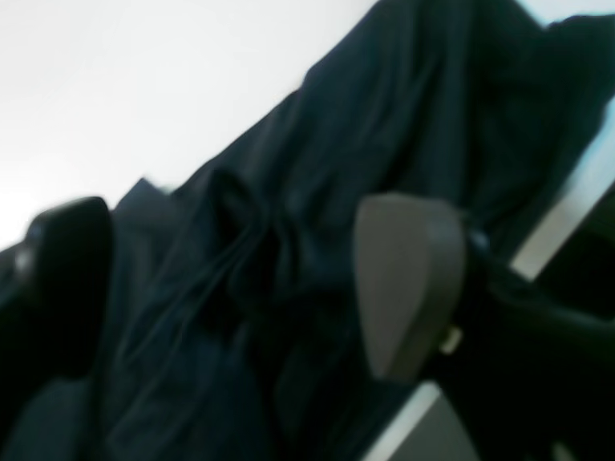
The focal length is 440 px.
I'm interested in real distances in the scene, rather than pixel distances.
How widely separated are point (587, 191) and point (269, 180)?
16.6 centimetres

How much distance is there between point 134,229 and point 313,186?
0.093 metres

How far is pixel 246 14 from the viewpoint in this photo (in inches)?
9.74

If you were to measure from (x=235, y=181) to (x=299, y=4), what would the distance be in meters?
0.111

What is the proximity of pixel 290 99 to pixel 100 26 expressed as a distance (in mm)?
114

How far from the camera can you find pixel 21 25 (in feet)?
0.746

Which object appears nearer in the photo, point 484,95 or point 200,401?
point 200,401

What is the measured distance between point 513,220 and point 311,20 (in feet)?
0.500

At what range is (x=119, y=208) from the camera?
0.210m

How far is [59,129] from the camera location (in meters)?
0.217

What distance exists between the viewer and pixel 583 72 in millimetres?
261

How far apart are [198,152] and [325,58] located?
0.086 meters

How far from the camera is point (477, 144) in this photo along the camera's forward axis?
246mm

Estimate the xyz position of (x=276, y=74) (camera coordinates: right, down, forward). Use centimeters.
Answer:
(-1.8, -8.4, 24.1)

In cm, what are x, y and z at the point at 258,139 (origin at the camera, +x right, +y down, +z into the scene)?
(-2.7, -4.8, 23.1)

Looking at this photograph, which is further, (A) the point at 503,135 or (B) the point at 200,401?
(A) the point at 503,135

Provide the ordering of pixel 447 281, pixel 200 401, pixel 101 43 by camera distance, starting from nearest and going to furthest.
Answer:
pixel 447 281, pixel 200 401, pixel 101 43

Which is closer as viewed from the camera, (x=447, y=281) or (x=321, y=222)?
(x=447, y=281)

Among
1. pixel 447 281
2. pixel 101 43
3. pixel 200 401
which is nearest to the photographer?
pixel 447 281

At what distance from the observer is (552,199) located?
0.249 meters

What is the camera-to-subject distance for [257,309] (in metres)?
0.187

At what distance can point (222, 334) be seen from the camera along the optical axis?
0.605 feet

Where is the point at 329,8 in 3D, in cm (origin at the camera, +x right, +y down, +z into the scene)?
(1.0, -12.3, 25.4)
